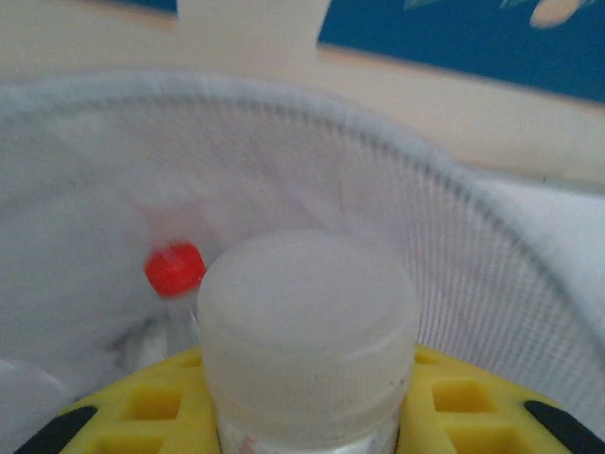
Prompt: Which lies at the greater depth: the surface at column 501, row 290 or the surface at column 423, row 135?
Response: surface at column 423, row 135

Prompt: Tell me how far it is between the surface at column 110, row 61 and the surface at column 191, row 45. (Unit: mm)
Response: 86

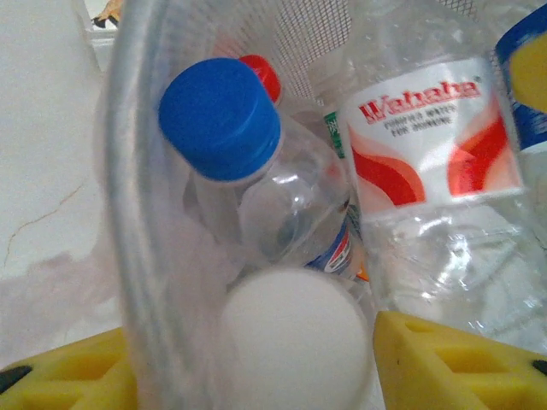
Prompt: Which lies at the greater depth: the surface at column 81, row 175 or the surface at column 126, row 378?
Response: surface at column 81, row 175

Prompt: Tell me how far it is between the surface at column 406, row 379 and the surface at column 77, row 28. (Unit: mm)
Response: 416

